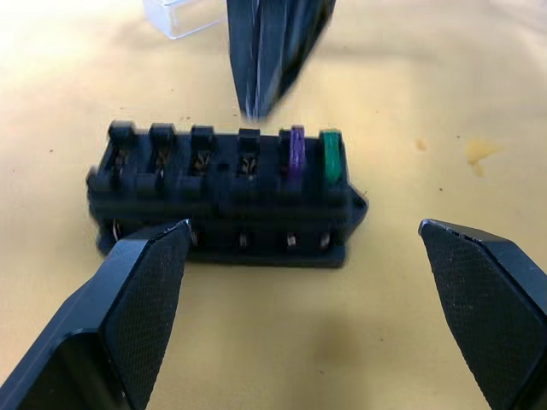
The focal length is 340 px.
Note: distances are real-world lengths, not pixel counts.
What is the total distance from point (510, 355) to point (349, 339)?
58 millimetres

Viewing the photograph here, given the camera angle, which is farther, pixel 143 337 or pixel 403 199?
pixel 403 199

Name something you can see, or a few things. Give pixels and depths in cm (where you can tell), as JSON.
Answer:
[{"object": "clear rectangular plastic cover", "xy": [184, 17]}, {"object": "green blade fuse", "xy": [329, 156], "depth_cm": 12.2}, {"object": "purple blade fuse", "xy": [295, 153], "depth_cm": 12.1}]

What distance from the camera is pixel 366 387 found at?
10.6 centimetres

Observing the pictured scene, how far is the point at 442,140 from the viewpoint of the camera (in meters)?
0.171

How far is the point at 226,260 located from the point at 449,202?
0.100 m

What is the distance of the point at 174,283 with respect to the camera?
89 mm

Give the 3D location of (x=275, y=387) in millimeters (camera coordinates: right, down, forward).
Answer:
(1, 58, 107)

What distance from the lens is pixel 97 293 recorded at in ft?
0.202

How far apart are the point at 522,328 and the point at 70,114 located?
0.678 feet

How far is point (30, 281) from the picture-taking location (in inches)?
5.00

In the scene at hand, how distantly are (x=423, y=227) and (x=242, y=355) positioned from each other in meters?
0.071

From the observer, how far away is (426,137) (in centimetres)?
17.2

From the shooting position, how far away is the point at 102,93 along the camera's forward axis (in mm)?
189

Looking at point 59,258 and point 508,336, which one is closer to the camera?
point 508,336

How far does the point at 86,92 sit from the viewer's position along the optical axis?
0.621 feet

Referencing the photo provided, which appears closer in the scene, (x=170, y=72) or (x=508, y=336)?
(x=508, y=336)

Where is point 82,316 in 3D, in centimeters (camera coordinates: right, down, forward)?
(-3.3, 1.9, 5.7)
